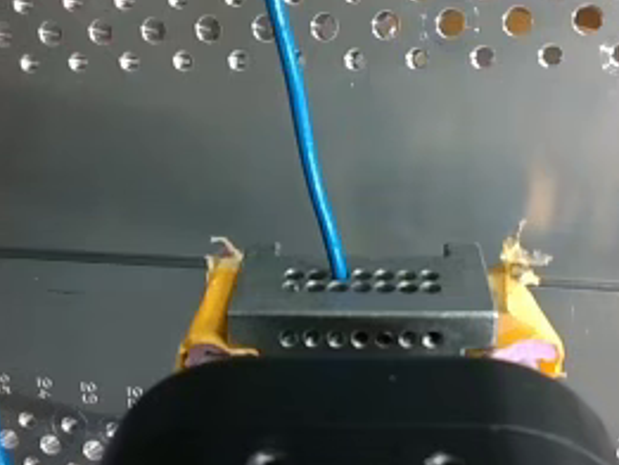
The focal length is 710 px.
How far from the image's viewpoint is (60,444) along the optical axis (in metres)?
0.30

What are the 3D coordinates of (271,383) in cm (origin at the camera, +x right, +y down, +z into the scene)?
(-0.4, 1.8, 8.3)

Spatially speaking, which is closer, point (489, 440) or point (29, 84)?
point (489, 440)

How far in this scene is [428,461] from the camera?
72 mm

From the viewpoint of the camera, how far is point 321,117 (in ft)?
0.77

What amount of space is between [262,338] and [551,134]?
139mm

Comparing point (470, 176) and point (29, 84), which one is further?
point (29, 84)

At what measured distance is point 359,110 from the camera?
231 millimetres

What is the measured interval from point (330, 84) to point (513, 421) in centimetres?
17.1

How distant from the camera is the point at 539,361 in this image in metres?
0.12

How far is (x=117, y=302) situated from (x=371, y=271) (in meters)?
0.18

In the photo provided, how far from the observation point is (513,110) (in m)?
0.22

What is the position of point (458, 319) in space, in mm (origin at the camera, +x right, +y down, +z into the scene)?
(23, 13, 107)

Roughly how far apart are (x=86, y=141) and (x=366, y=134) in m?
0.10

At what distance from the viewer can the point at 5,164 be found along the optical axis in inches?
10.84

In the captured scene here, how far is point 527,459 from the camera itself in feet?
0.23

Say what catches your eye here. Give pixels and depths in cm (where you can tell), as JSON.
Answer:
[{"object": "counter", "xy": [591, 126], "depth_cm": 21.0}, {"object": "dark grey block-shaped connector", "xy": [356, 319], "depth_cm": 10.9}, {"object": "blue cable", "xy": [302, 105]}]

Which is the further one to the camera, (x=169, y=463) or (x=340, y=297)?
(x=340, y=297)
